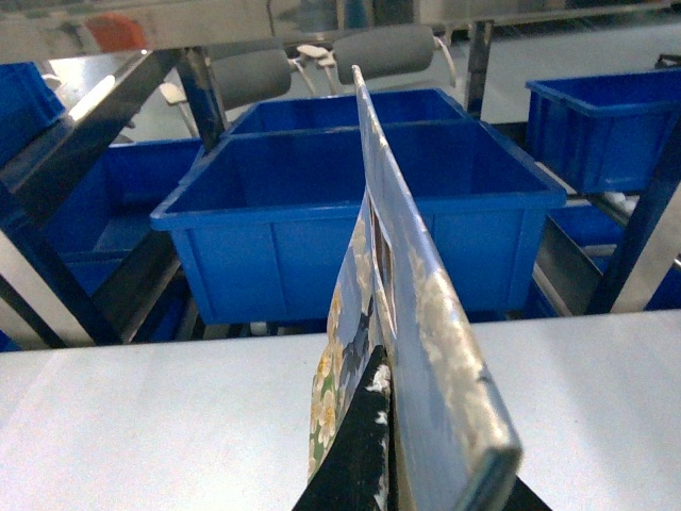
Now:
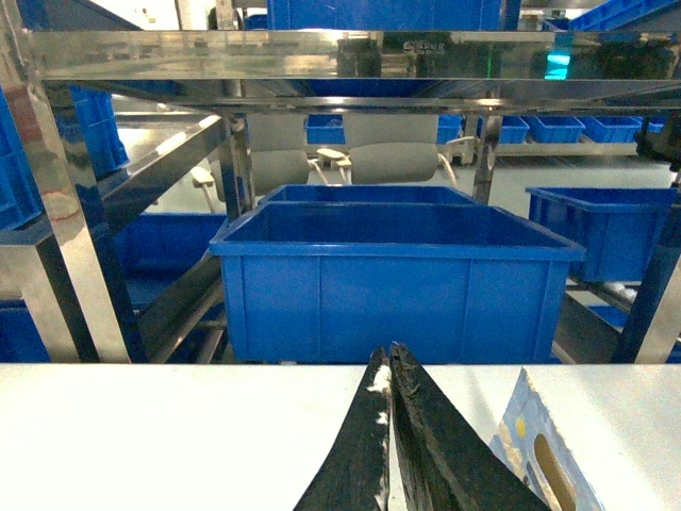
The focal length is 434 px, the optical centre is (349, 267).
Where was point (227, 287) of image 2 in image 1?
[180, 260]
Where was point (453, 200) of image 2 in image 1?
[442, 111]
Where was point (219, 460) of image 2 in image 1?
[181, 449]
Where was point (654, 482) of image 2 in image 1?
[605, 452]
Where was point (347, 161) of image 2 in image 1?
[331, 59]
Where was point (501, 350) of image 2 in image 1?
[474, 299]
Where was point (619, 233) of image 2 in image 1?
[624, 139]
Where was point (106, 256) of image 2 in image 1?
[34, 248]
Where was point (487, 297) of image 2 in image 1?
[456, 250]
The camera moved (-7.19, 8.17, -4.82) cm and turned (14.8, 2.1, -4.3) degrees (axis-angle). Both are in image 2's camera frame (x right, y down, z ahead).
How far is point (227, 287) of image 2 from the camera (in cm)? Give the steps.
Match in image 1: (180, 260)
Lens distortion: small
Without the rotation = (180, 260) rotated by (-14.8, -2.1, 4.3) degrees = (153, 361)
Shift in x = 153 − 227 = -74 px
Pixels from centre = 153 − 349 = -196 px
Depth = (focal length × move right − pixels from centre × move ahead) / shift = (434 × (-7.19) − (-196) × (-4.82)) / (-74) = (-3120.46 − 944.72) / (-74) = -4065.18 / (-74) = 54.9 cm
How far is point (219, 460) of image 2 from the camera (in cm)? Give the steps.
Match in image 1: (181, 449)
Lens distortion: small
Without the rotation = (181, 449) rotated by (-14.8, -2.1, 4.3) degrees = (113, 588)
Shift in y = 588 − 460 = 128 px
Pixels from centre = 588 − 267 = 321 px
Depth = (focal length × move down − pixels from centre × move ahead) / shift = (434 × 8.17 − 321 × (-4.82)) / 128 = (3545.78 − (-1547.22)) / 128 = 5093 / 128 = 39.8 cm
